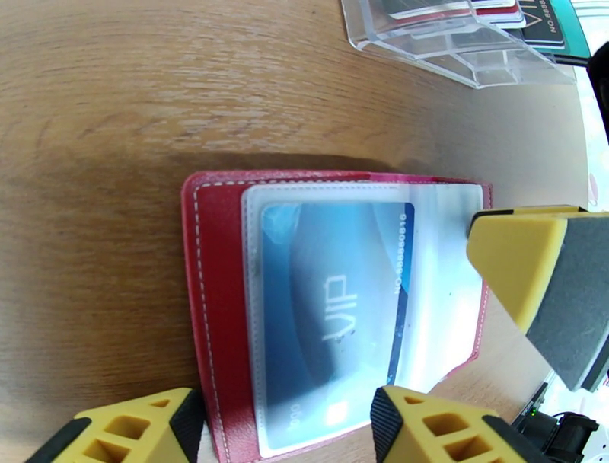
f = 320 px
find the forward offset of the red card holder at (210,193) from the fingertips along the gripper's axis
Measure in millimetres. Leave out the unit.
14

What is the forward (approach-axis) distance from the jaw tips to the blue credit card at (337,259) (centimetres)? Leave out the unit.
1.9

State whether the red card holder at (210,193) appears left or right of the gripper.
left

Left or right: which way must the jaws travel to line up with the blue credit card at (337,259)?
right

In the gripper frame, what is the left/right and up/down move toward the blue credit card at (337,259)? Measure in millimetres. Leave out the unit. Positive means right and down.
11, -38

